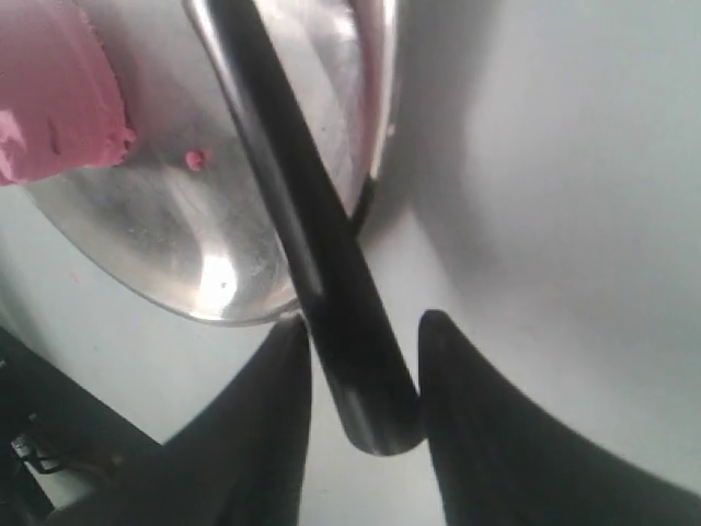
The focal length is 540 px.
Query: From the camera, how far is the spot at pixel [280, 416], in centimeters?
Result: approx. 9.1 centimeters
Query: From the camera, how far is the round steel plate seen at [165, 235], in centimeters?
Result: approx. 21.6 centimeters
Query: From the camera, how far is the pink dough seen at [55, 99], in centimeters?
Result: approx. 17.9 centimeters
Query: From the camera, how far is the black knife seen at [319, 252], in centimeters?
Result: approx. 11.1 centimeters
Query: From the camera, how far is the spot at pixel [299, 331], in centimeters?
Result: approx. 11.2 centimeters
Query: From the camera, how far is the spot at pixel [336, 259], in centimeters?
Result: approx. 11.2 centimeters
